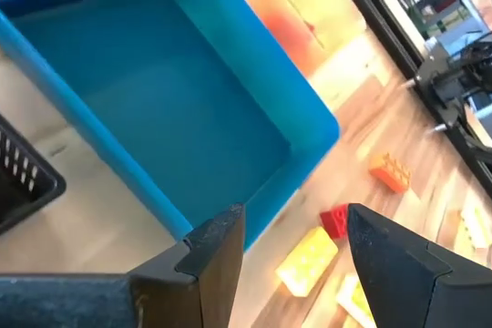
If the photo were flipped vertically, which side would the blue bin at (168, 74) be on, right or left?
left
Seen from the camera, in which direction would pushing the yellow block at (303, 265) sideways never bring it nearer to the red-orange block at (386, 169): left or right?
left
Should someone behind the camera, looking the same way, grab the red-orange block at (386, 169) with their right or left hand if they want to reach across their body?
left
